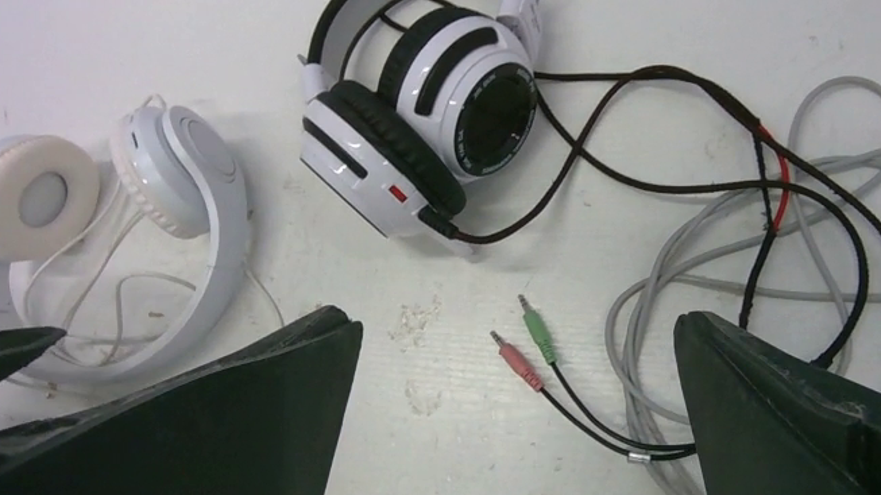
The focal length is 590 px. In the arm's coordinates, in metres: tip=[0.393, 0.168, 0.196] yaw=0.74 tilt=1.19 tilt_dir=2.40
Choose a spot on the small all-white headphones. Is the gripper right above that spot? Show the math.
Small all-white headphones: pixel (27, 177)
Going straight down, the gripper lands at: (596, 381)
Error right in the image ≈ -0.371 m
Error up in the image ≈ 0.135 m
Image right, in the arm's axes = (cos(yaw), sin(yaw)) = (cos(0.74), sin(0.74)) = (0.738, 0.674)
Image up, in the arm's axes = (-sin(yaw), cos(yaw)) = (-0.674, 0.738)
Move = error right × image right + error up × image up = -0.371 × (0.738, 0.674) + 0.135 × (-0.674, 0.738) = (-0.365, -0.150) m
New position = tip + move = (0.393, 0.168) + (-0.365, -0.150) = (0.028, 0.018) m
Distance to move = √((-0.365)² + (-0.150)²) = 0.395 m
Lined up (within 0.02 m)? 0.395 ≥ 0.02, so no
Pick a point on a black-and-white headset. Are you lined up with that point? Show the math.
Black-and-white headset: pixel (405, 140)
Going straight down, the gripper lands at: (596, 381)
Error right in the image ≈ -0.081 m
Error up in the image ≈ 0.112 m
Image right, in the arm's axes = (cos(yaw), sin(yaw)) = (cos(0.74), sin(0.74)) = (0.738, 0.674)
Image up, in the arm's axes = (-sin(yaw), cos(yaw)) = (-0.674, 0.738)
Move = error right × image right + error up × image up = -0.081 × (0.738, 0.674) + 0.112 × (-0.674, 0.738) = (-0.135, 0.028) m
New position = tip + move = (0.393, 0.168) + (-0.135, 0.028) = (0.258, 0.196) m
Distance to move = √((-0.135)² + 0.028²) = 0.138 m
Lined up (within 0.02 m)? 0.138 ≥ 0.02, so no
